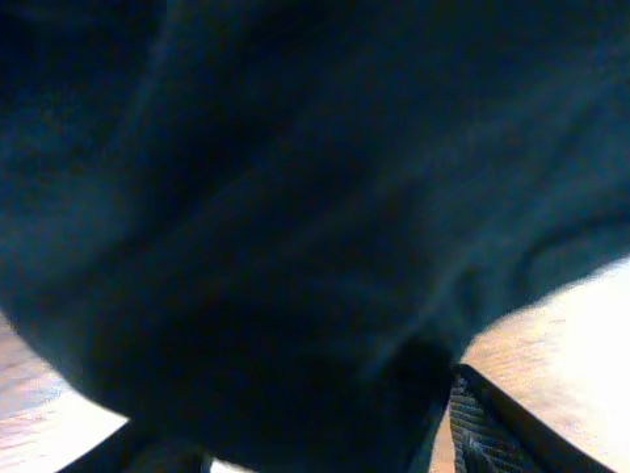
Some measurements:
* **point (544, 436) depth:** 6 cm
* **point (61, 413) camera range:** 12 cm
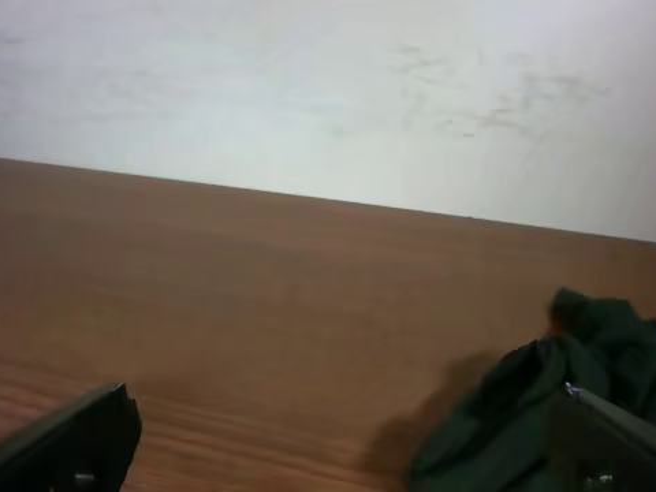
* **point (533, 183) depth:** 58 cm
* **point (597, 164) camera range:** 56 cm
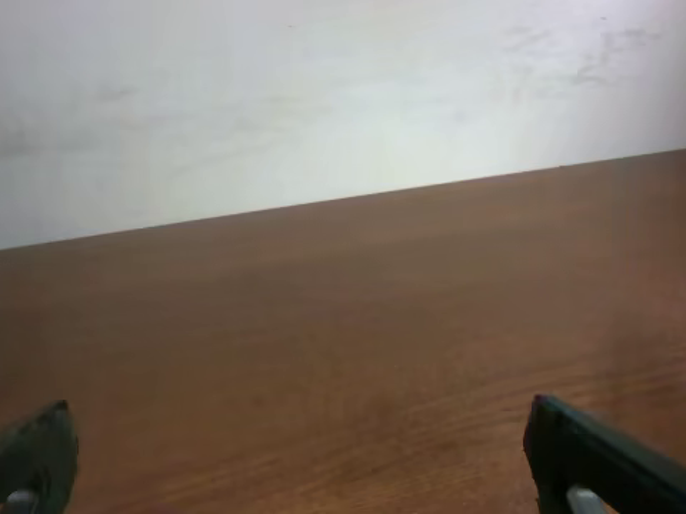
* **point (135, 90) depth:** 52 cm
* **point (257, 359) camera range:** 37 cm
